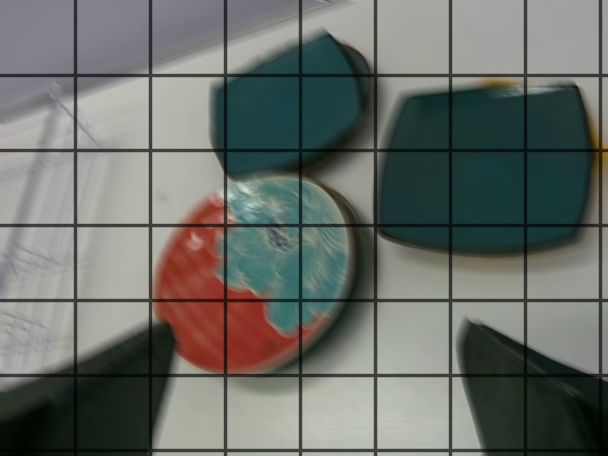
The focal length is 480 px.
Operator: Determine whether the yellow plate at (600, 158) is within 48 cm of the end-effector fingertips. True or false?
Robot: True
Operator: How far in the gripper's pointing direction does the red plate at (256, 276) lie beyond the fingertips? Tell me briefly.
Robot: The red plate at (256, 276) is 22.2 cm ahead.
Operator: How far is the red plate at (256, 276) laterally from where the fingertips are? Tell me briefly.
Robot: Should be 5.9 cm to the left.
